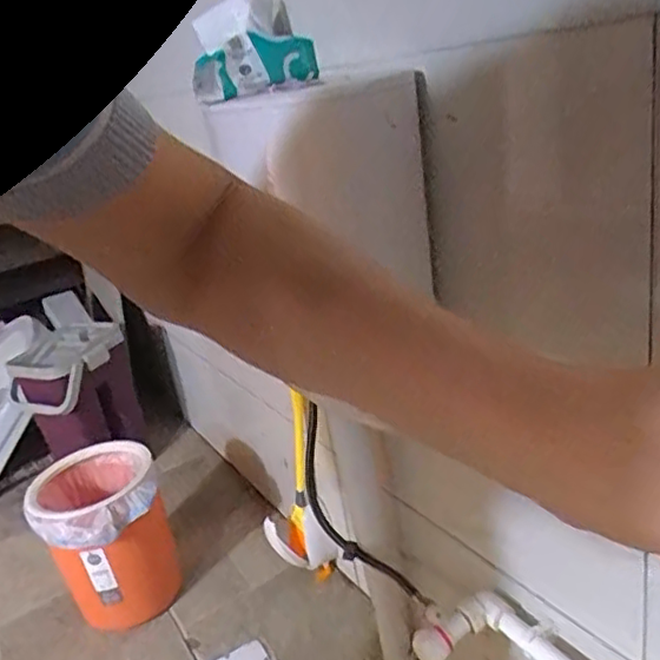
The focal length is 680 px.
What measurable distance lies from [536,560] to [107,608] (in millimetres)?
838

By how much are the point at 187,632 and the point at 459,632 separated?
1.988 ft

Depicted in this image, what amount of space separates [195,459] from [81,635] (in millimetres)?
551

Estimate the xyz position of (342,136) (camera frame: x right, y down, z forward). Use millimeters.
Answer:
(14, -221, 786)

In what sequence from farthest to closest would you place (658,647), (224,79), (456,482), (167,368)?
(167,368) → (456,482) → (224,79) → (658,647)

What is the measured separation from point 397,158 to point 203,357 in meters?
0.955

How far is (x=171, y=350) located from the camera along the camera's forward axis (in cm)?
180.0

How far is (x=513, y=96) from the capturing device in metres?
0.567

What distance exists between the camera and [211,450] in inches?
69.28

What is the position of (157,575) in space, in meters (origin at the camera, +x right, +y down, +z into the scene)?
(-0.317, 0.452, 1.254)

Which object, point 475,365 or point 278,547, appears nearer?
point 475,365

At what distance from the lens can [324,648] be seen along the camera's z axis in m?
1.137

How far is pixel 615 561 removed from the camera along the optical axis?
2.140 feet

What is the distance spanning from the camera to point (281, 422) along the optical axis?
50.55 inches

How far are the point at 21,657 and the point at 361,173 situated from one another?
1.081 metres

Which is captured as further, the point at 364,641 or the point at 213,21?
the point at 364,641

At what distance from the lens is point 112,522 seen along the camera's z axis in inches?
45.27

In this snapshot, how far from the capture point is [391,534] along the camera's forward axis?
1021 millimetres

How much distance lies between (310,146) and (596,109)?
38.6cm

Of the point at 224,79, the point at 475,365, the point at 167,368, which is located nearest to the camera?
the point at 475,365

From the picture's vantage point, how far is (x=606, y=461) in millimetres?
185

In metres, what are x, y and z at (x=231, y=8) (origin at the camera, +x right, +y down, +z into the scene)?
(-0.110, -0.361, 0.784)

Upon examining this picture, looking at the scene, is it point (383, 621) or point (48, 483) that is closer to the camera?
point (383, 621)
